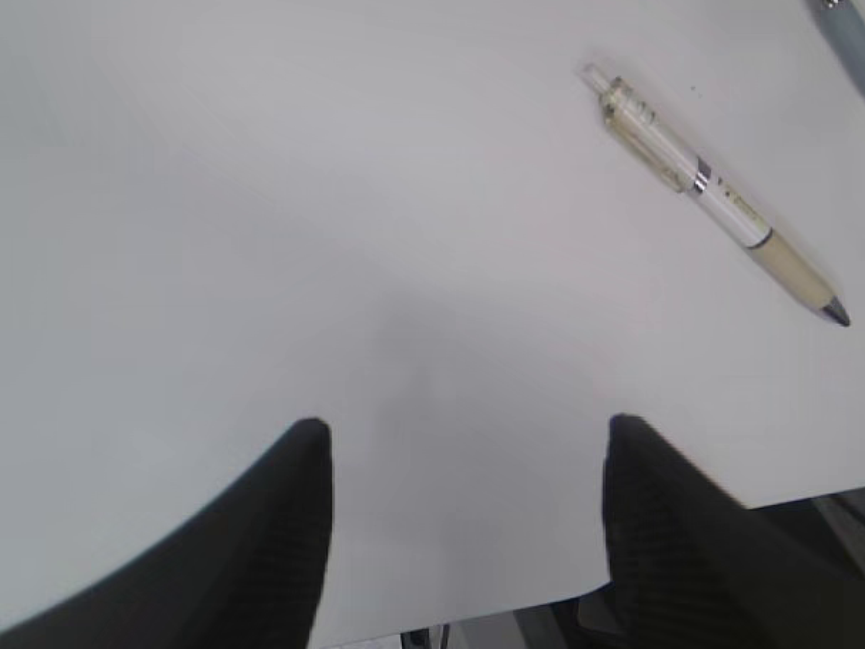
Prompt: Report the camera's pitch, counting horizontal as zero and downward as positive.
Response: 76°

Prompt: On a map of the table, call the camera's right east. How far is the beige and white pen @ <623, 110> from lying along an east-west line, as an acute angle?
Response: 41°

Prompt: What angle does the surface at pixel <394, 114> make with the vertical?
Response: 90°

